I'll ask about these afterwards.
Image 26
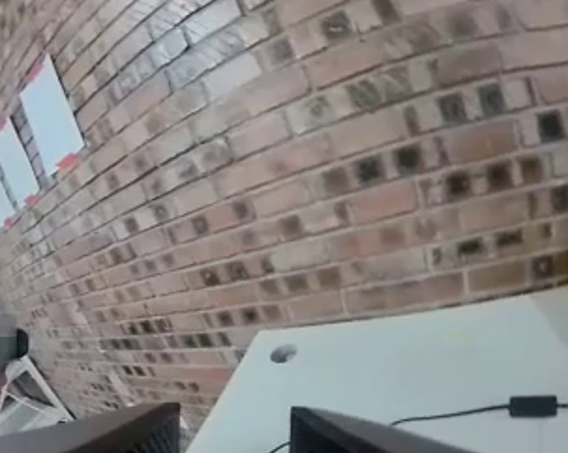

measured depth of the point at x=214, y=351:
27.7 inches
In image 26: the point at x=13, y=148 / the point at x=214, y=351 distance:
37.9 inches
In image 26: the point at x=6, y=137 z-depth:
27.6 inches
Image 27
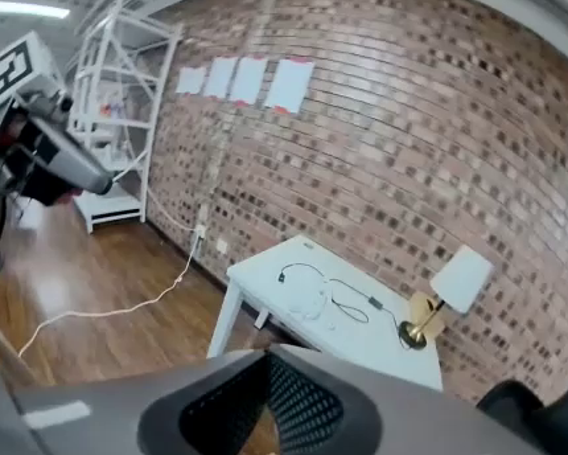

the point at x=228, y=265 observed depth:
55.3 inches
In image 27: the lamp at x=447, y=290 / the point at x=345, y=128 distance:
31.8 inches
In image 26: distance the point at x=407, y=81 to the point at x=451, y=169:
6.2 inches
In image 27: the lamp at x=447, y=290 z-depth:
20.4 inches
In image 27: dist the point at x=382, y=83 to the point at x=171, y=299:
69.6 inches
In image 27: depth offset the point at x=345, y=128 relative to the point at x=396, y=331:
11.7 inches
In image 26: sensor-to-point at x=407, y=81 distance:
17.0 inches
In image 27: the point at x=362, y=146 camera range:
35.4 inches
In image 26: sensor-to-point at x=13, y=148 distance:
27.7 inches
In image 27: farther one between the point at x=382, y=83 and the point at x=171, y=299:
the point at x=171, y=299
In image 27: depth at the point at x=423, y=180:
31.6 inches
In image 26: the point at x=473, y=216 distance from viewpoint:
18.1 inches
